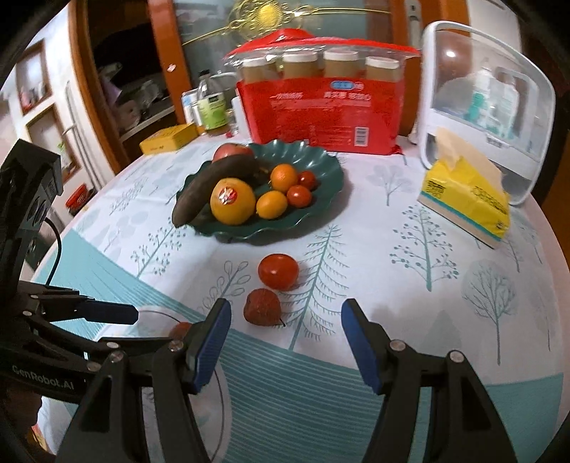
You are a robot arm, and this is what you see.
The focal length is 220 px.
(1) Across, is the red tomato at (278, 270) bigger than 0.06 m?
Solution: No.
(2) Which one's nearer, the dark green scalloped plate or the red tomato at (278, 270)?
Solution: The red tomato.
